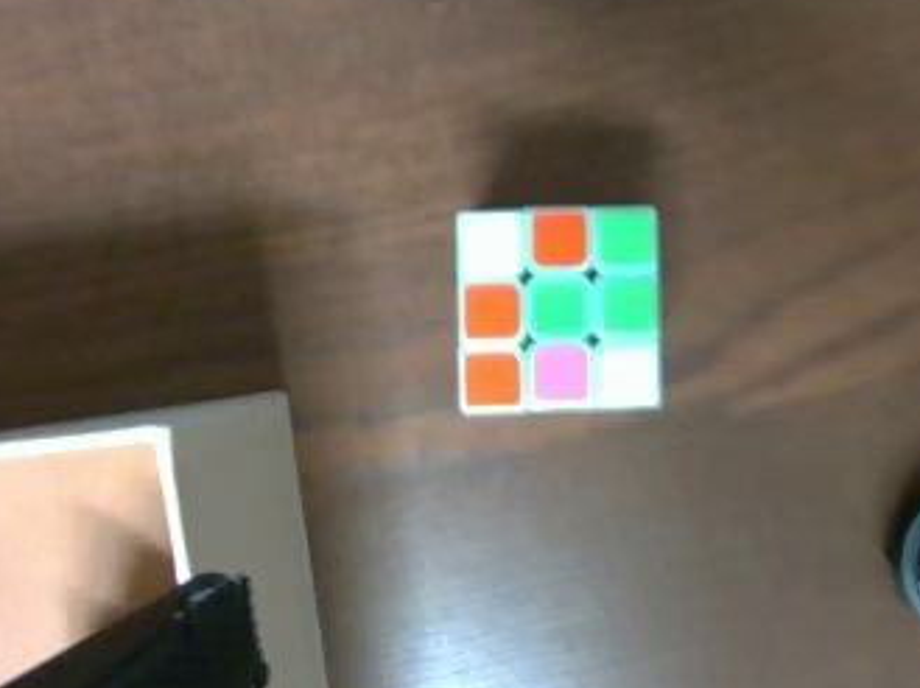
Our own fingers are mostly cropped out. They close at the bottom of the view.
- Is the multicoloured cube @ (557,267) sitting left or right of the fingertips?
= left
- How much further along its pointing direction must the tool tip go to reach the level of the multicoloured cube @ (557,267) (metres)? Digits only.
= 0.163
